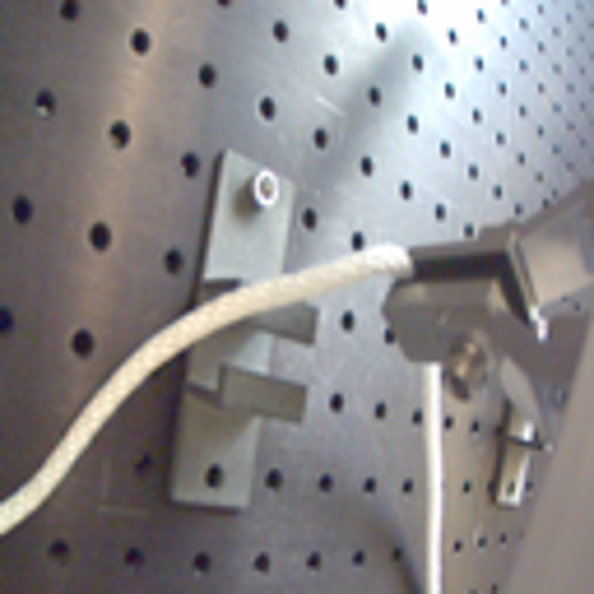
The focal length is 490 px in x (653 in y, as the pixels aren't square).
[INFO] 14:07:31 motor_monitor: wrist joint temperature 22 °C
is the spot at (11, 396) more distant from the lens than the fixture at pixel (243, 234) -> no
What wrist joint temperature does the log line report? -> 22 °C
Measure how much further back the spot at (540, 113) is relative to the spot at (183, 104). [m] -> 0.145 m
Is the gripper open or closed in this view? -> Closed on the pale cable
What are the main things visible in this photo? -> Perforated metal board, pale rope-like cable, metal bracket, gripper
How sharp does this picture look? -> It is rather soft and blurry, with little fine detail.
